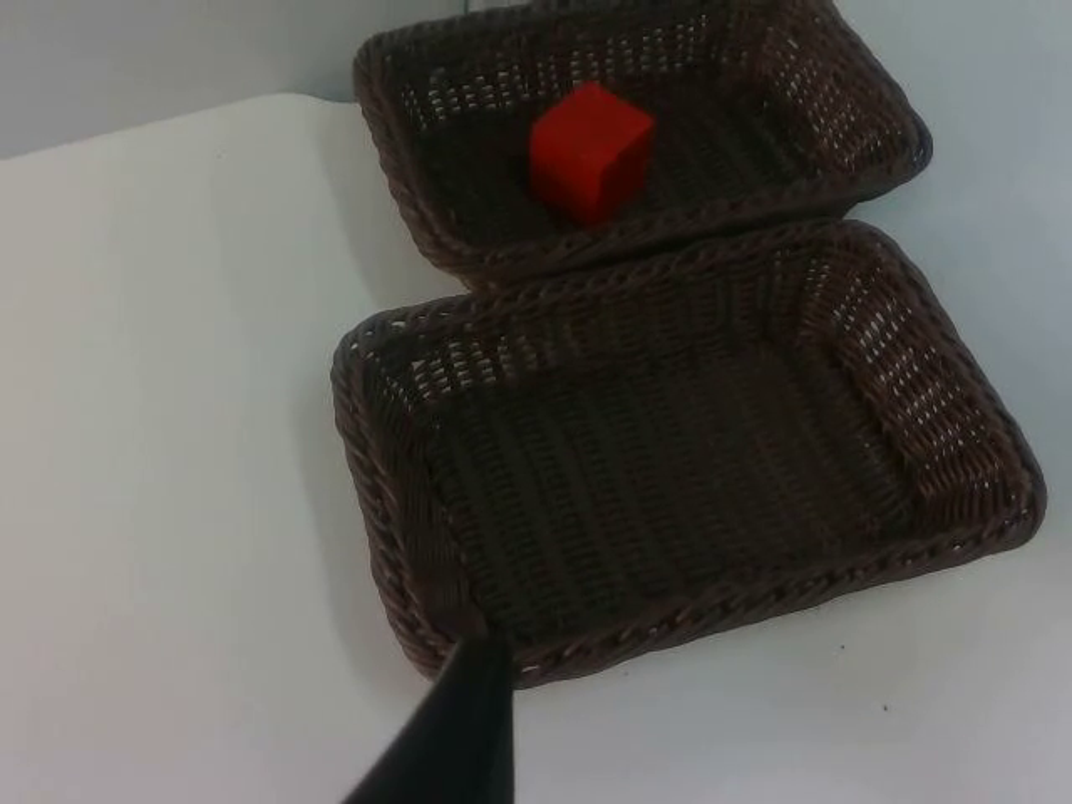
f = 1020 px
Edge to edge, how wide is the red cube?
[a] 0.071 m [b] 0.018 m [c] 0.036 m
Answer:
a
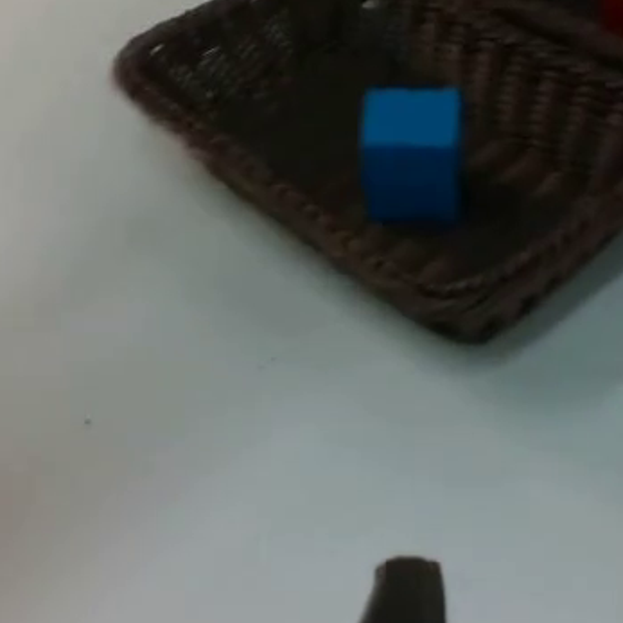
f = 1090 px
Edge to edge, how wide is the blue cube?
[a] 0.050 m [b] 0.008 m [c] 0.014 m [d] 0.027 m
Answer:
a
